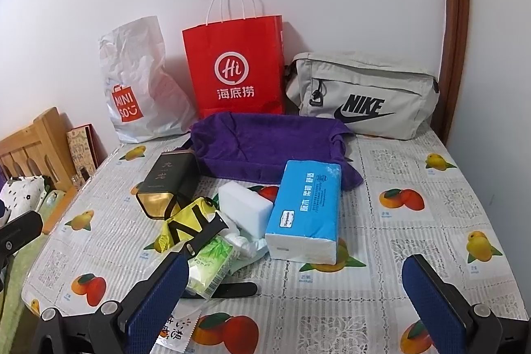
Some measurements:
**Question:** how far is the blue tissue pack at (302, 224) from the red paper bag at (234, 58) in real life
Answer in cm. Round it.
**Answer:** Roughly 44 centimeters in a straight line.

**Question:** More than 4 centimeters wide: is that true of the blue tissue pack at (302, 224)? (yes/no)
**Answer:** Yes.

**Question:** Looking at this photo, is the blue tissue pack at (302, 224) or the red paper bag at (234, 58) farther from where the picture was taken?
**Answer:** The red paper bag is further.

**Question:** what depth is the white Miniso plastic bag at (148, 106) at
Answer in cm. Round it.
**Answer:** Close to 51 centimeters.

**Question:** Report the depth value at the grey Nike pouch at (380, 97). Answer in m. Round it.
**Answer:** Around 0.52 meters.

